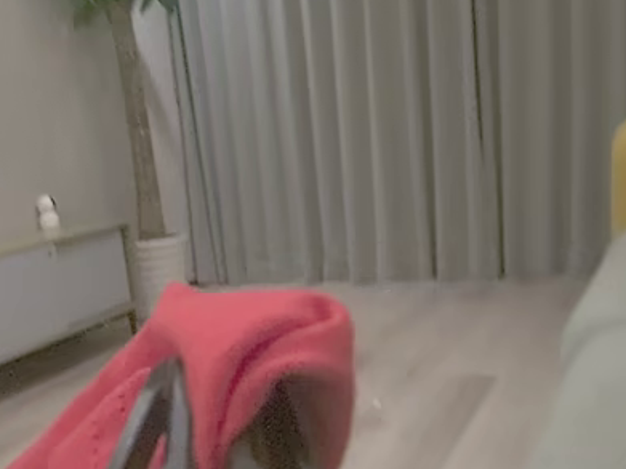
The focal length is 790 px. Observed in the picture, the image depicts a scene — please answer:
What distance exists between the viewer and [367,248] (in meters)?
3.951

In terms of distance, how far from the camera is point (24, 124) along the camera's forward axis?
10.467ft

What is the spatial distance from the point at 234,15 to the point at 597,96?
1.729 metres

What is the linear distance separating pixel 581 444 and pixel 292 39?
3.252m

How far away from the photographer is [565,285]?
340.9 centimetres

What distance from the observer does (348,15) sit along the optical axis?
12.577 ft

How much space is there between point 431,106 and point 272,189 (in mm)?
879

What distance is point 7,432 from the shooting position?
2193 millimetres

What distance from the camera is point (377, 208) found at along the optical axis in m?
3.901

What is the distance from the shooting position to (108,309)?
9.917ft

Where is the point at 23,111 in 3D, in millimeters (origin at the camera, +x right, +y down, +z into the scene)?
(-1193, -512, 3194)

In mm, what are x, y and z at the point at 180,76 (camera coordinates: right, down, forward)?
(-701, -826, 4184)

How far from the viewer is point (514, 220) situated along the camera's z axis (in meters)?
3.697

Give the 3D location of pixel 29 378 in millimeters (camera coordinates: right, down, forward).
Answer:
(-1035, 524, 2754)

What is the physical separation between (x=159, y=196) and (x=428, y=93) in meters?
1.305

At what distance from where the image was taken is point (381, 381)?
2.368 meters
